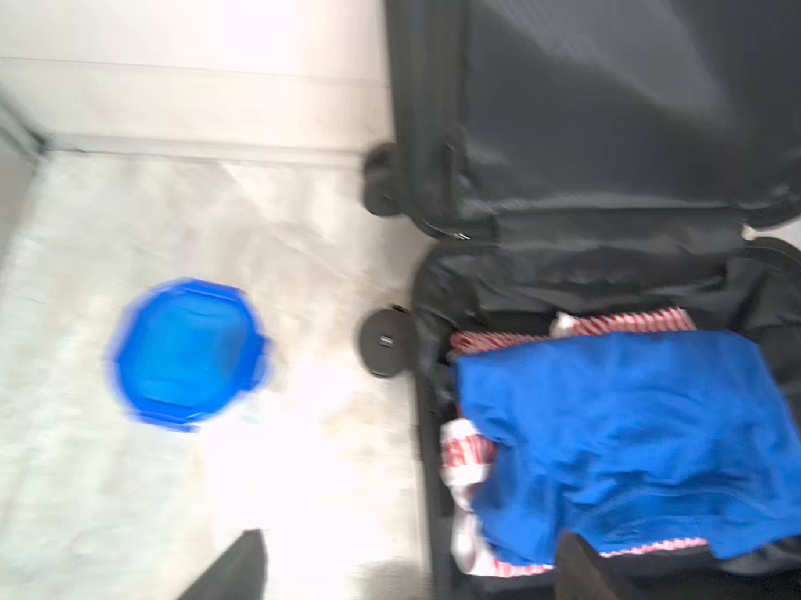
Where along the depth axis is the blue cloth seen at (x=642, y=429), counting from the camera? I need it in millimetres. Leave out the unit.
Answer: 333
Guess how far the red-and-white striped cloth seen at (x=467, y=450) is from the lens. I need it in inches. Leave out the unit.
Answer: 12.0
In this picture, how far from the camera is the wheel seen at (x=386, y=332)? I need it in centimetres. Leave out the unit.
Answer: 35.7
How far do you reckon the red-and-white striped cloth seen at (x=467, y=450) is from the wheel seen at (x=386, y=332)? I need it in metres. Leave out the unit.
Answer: 0.120
